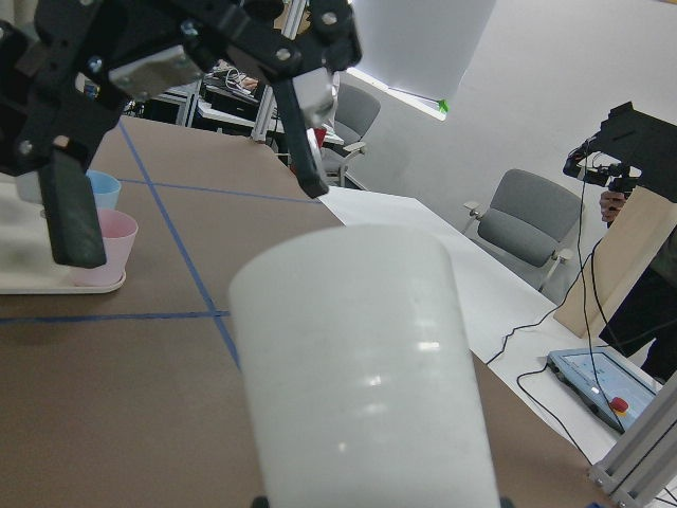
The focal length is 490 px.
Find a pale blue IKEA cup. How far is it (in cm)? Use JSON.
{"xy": [107, 185], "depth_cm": 69.2}
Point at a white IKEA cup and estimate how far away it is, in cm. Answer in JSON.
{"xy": [355, 360], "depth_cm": 12.0}
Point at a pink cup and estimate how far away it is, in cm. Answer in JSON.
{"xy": [119, 227], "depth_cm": 61.8}
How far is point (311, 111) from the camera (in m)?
0.205
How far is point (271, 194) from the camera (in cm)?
110.2
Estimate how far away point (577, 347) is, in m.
1.207
